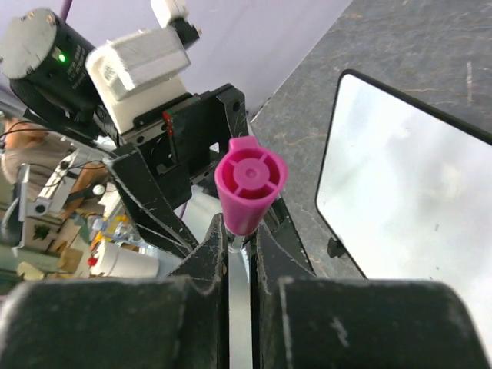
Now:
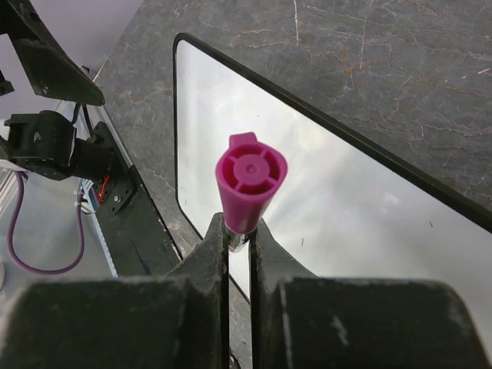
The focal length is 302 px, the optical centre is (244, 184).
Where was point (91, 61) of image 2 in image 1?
[250, 105]
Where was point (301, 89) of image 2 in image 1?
hidden
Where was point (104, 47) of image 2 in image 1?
[263, 94]
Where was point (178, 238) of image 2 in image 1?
[319, 271]
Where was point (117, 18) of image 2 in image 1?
[278, 71]
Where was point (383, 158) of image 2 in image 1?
out of view
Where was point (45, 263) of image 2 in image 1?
hidden
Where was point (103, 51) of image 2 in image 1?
[261, 97]
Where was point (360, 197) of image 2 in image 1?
out of view
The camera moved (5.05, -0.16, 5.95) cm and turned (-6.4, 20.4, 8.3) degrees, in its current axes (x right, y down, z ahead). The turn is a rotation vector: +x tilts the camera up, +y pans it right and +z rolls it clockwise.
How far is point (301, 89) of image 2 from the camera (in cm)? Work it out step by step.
Same point in image 1: hidden, so can't triangulate
Depth ≈ 34.2 cm
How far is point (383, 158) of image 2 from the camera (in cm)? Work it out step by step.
Same point in image 1: out of view, so can't triangulate
Depth ≈ 13.5 cm
